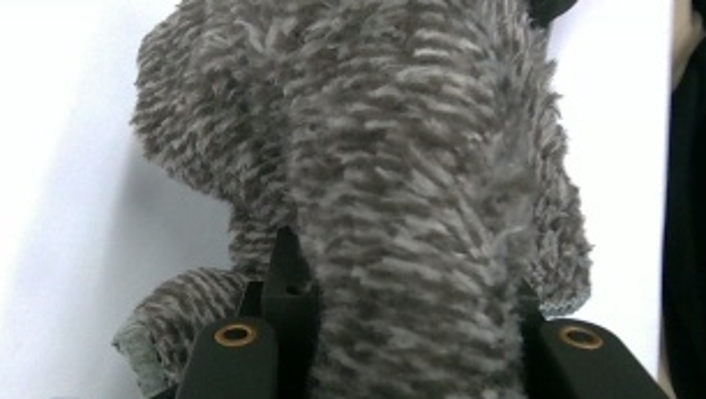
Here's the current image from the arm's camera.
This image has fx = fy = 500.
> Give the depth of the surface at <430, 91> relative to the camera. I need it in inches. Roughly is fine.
3 inches
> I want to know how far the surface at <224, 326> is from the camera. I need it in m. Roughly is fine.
0.08 meters
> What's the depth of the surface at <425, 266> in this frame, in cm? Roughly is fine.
7 centimeters
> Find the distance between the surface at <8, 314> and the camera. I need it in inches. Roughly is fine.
6 inches
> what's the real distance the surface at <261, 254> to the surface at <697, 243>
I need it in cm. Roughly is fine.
25 centimeters
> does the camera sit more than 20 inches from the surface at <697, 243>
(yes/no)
No
